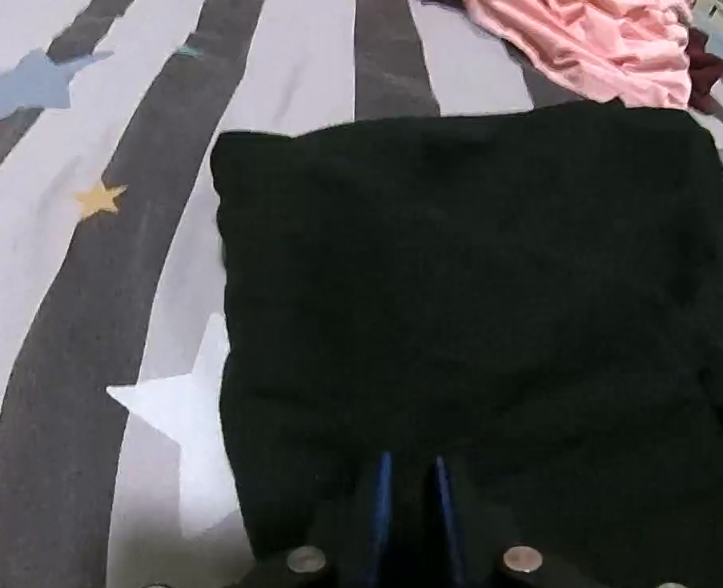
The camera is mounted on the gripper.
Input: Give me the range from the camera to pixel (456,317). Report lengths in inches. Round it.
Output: It's 5 in away.
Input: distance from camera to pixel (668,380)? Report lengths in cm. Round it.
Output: About 13 cm.
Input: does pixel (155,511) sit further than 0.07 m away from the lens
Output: yes
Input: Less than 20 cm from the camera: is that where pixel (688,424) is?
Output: yes
